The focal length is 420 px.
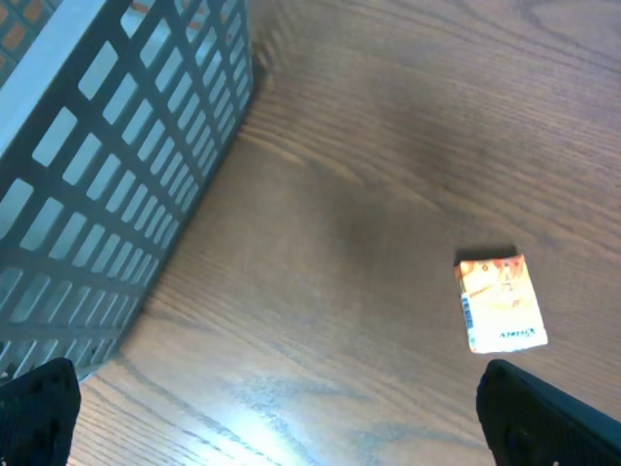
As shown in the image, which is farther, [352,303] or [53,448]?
[352,303]

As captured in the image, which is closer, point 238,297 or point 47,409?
point 47,409

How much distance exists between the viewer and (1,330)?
18.7cm

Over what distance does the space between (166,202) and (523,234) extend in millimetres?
313

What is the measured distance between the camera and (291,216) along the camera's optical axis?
406mm

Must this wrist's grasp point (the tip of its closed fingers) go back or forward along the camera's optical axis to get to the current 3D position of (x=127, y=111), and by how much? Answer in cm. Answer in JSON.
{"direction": "forward", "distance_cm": 11.5}

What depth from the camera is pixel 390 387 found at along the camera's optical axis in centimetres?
36.3

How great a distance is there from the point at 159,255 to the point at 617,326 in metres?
0.390

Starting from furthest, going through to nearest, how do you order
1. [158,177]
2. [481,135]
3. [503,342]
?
[481,135] → [503,342] → [158,177]

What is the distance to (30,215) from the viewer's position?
0.567ft

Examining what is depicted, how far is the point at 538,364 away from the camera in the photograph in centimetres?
36.5

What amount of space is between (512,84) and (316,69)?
0.651ft

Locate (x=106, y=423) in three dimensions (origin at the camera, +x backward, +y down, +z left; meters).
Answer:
(-0.359, 0.171, 0.183)

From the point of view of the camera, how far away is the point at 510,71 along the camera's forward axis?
442 millimetres

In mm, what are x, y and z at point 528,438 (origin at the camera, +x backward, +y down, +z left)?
(-81, 38, -40)

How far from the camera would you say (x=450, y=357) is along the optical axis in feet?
1.208

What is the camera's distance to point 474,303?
35.6cm

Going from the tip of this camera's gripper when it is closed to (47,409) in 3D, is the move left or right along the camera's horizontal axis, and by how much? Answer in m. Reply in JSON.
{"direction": "left", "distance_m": 0.047}

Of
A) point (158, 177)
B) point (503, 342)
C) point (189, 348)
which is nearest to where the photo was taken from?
point (158, 177)

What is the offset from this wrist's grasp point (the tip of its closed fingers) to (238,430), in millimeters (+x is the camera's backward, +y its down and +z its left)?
(-261, 136, 53)

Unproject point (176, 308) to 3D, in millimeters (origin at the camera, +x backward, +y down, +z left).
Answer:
(-384, 71, 126)

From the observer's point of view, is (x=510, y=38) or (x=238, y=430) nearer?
(x=238, y=430)

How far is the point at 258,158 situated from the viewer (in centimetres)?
42.3

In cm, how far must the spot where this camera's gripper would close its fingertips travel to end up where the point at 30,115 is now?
11.9

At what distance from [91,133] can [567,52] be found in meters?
0.464

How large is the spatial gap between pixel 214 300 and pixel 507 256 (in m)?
0.269

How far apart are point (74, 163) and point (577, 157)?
427 millimetres
